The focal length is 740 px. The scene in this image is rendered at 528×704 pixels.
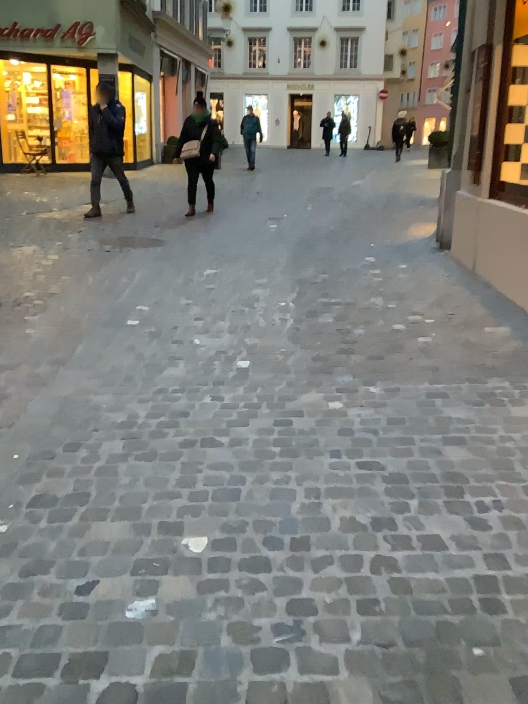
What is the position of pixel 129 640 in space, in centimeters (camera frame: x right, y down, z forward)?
(-34, 73, 191)

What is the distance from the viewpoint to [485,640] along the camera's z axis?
1.88 metres

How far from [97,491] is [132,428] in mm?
532

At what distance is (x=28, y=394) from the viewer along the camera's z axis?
11.5ft

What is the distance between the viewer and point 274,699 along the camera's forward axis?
5.64 feet

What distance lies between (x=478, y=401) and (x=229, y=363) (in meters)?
1.30

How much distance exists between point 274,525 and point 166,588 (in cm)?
44

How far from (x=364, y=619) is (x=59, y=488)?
123 cm

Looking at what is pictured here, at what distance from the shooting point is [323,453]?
2891mm

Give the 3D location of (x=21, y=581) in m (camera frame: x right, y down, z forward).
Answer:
(-0.69, 0.65, 2.15)

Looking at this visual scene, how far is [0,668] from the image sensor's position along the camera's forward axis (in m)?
1.83

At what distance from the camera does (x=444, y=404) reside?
333cm

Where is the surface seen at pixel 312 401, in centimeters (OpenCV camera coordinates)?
(22, 23, 341)

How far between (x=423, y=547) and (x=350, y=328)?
235 cm

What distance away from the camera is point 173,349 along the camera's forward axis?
4.14 meters

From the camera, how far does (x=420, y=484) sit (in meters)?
2.64

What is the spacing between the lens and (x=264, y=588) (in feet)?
6.87
